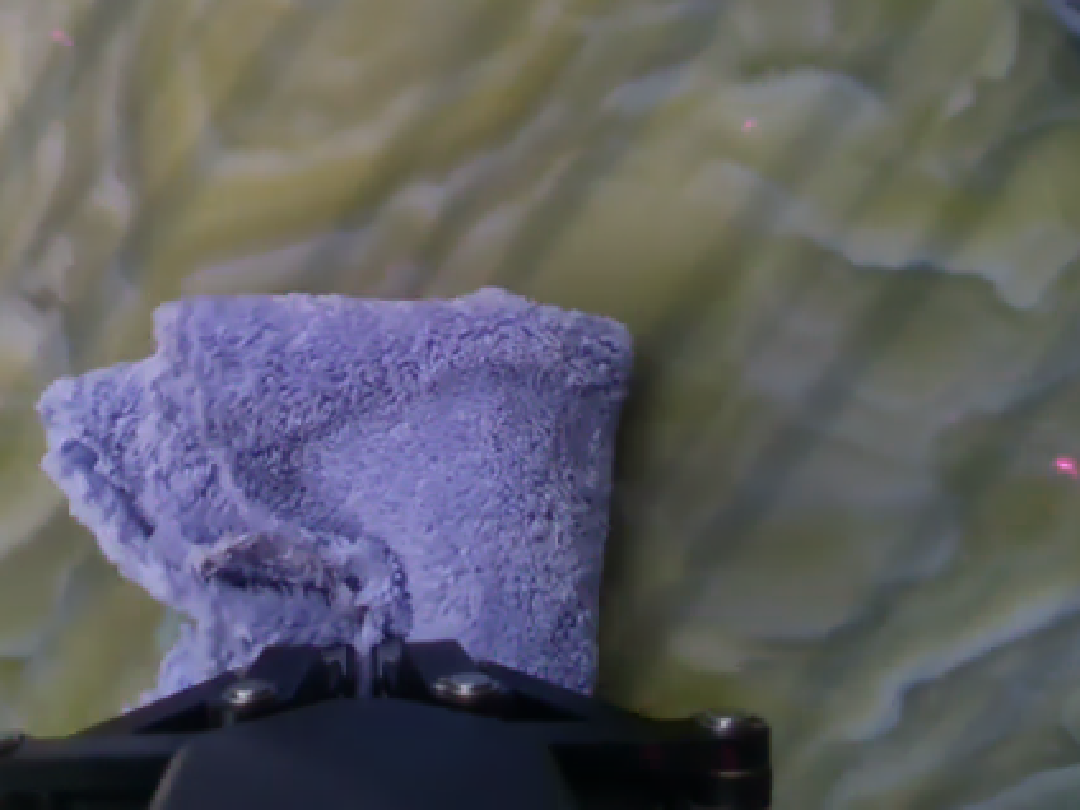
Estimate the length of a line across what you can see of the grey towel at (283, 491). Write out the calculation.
Actual size ≈ 11.2 cm
Opposite edges: (67, 493), (607, 489)
Size in pixels = √((607 − 67)² + (493 − 489)²) = 540 px
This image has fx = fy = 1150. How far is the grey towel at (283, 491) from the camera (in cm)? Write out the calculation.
Depth = focal length × actual size ÷ size in pixels = 1150 × 11.2 ÷ 540 = 23.9 cm
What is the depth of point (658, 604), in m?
0.28
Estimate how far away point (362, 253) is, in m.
0.28
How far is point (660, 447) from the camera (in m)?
0.28
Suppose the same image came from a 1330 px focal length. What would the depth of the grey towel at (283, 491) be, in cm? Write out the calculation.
Depth = focal length × actual size ÷ size in pixels = 1330 × 11.2 ÷ 540 = 27.6 cm
